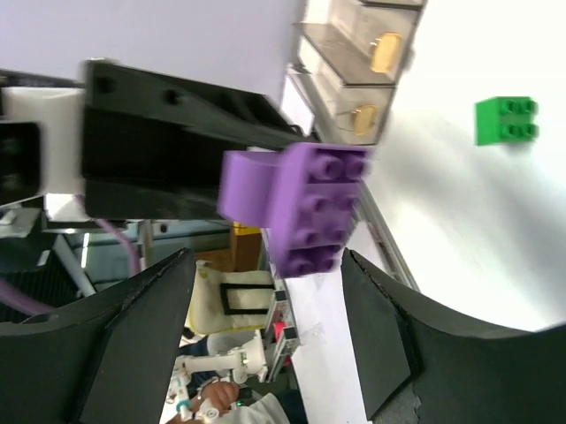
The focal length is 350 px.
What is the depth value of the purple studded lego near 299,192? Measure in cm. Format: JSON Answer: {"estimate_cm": 13.7}
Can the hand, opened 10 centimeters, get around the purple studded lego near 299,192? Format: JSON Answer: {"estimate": true}
